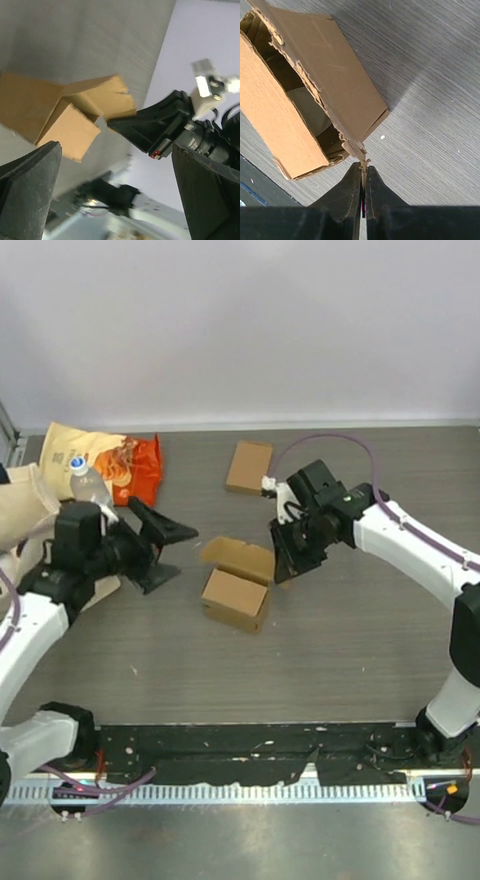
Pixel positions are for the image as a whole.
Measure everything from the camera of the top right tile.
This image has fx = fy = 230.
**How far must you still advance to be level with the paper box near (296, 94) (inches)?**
around 1.7 in

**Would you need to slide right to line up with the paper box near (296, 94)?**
no

